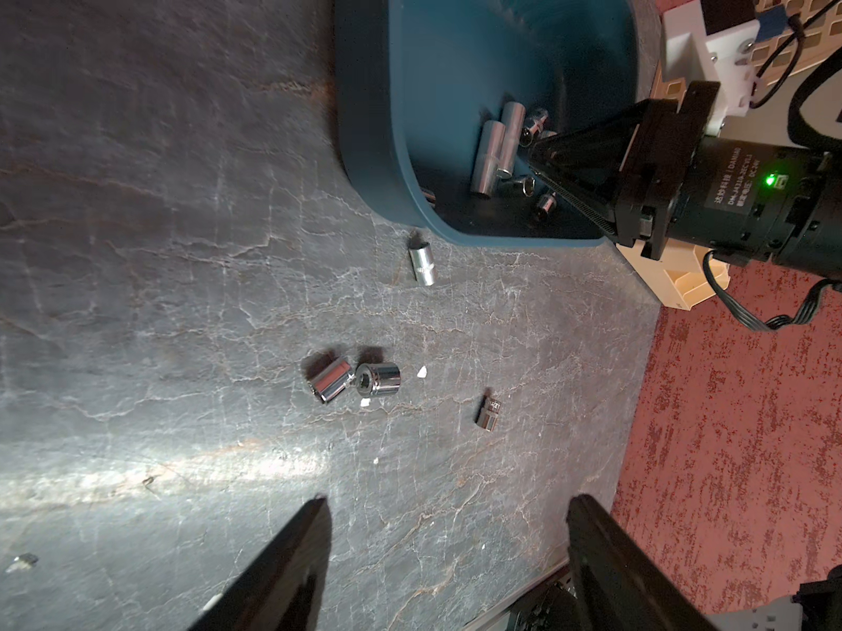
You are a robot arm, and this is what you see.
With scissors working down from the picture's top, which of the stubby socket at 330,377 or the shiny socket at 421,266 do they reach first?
the shiny socket

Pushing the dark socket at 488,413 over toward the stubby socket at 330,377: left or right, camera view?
left

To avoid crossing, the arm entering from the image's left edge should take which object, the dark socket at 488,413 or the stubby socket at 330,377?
the stubby socket

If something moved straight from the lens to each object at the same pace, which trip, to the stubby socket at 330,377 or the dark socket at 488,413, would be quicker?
the stubby socket

